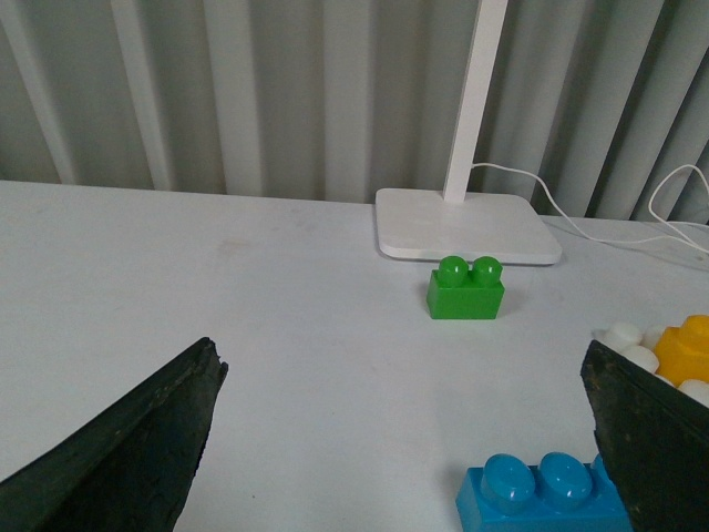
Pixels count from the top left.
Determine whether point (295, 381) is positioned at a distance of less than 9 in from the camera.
nope
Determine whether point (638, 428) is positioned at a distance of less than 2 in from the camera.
nope
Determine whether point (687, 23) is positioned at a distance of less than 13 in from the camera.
nope
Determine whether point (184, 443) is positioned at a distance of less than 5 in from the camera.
yep
